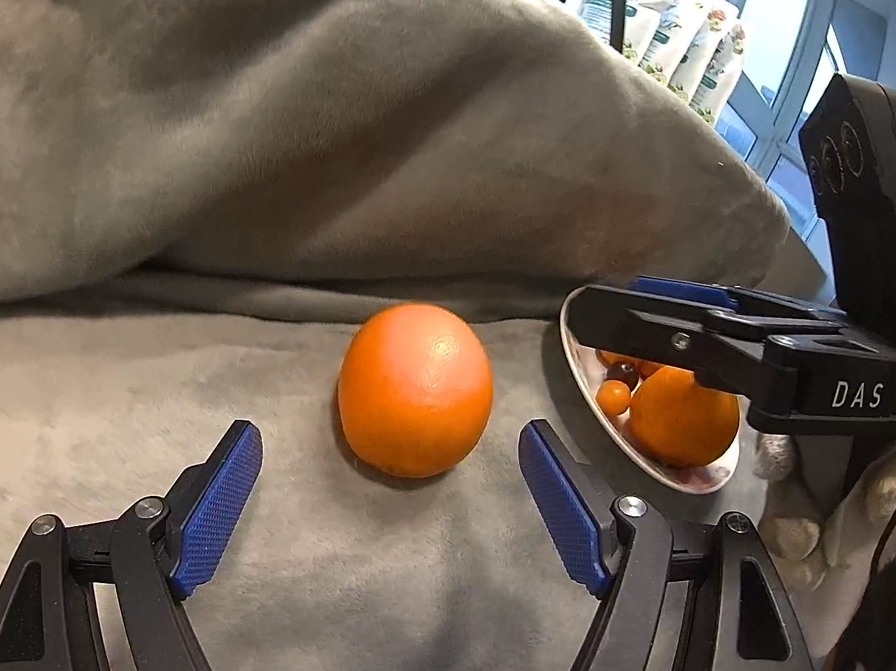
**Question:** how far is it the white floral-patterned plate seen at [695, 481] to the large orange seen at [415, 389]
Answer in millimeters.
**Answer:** 190mm

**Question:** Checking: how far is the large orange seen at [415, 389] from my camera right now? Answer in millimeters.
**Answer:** I'd estimate 139mm.

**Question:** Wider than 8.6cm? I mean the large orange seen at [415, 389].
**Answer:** Nope.

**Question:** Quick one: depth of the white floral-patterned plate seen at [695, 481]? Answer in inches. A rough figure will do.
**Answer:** Close to 7in.

